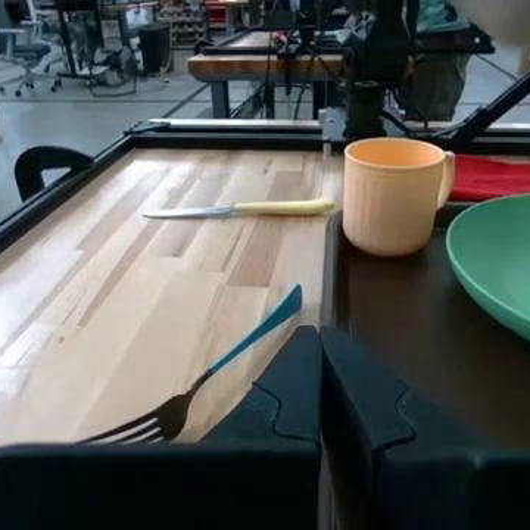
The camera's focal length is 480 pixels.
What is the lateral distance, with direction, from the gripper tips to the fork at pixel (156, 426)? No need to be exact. left: 3 in
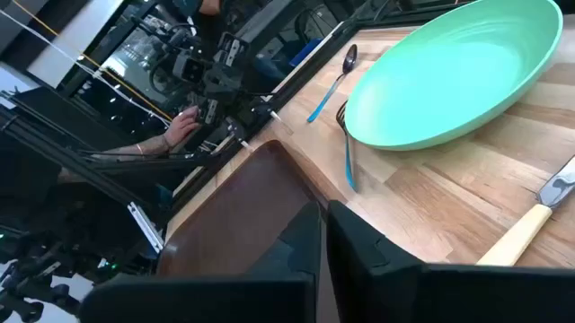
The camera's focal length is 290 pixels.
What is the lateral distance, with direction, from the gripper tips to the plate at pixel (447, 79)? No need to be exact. right: 8 in
